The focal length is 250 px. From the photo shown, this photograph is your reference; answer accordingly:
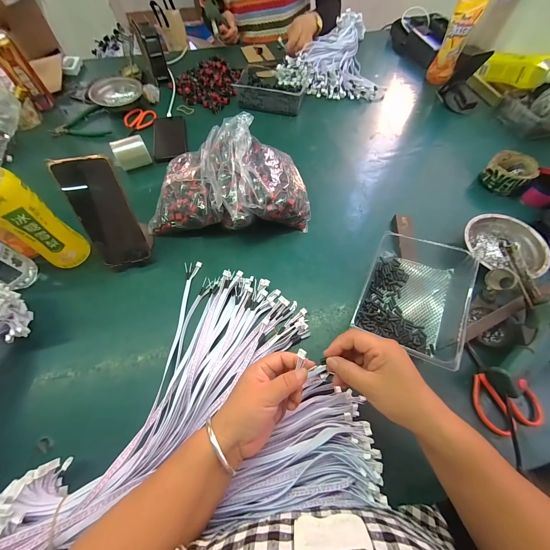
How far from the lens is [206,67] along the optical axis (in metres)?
0.712

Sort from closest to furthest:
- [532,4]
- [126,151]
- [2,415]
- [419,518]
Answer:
[419,518], [2,415], [126,151], [532,4]

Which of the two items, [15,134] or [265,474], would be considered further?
[15,134]

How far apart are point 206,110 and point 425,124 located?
0.638m

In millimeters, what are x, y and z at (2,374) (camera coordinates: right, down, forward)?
(-391, 142, 362)

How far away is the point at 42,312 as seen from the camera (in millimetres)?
412

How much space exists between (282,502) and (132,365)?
0.262 metres

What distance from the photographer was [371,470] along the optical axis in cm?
27.4

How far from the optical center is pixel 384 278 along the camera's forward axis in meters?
0.416

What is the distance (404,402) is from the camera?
232 mm

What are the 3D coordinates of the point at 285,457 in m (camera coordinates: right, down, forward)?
(0.012, 0.213, 0.294)

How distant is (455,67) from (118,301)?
0.977 m

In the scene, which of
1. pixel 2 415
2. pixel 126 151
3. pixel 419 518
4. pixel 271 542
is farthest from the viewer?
pixel 126 151

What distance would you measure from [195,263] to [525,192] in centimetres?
64.8

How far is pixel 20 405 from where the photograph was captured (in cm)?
34.9

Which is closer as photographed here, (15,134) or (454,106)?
(15,134)

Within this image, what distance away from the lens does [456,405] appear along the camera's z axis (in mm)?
364

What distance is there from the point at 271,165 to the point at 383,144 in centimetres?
30.8

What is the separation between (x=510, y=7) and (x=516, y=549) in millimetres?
1055

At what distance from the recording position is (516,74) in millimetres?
593

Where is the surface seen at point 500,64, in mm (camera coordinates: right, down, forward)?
(555, -518, 621)

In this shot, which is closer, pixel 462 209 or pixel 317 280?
pixel 317 280

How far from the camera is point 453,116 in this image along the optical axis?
0.693 metres
